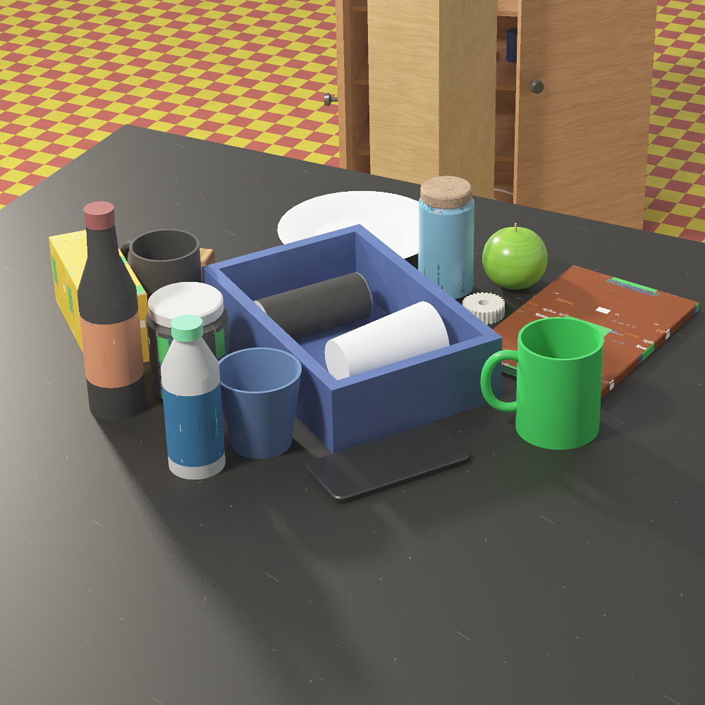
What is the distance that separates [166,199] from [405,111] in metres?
1.10

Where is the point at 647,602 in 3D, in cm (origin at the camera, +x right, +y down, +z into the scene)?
(26.4, 22.4, 172.6)

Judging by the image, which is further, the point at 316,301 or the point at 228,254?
the point at 228,254

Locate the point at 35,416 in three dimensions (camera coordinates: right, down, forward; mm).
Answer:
(-330, 67, 2012)

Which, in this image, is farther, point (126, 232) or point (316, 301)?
point (126, 232)

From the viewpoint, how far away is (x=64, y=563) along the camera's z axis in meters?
1.79

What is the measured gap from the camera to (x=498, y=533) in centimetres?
181.9

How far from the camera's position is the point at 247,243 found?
233.6 cm

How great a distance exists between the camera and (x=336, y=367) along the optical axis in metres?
2.01

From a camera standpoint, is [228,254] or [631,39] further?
[631,39]

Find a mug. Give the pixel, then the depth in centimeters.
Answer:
(553, 382), 189.9 centimeters

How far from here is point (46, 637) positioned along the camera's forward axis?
66.95 inches

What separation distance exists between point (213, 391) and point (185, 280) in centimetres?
27.4

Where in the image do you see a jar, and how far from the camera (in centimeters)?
[447, 234], 215.2 centimeters

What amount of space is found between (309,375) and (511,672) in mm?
426

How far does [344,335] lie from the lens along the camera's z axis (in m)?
2.01

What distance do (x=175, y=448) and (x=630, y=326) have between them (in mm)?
548

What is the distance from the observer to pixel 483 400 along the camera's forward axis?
6.596 ft

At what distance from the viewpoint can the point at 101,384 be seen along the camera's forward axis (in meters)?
1.98
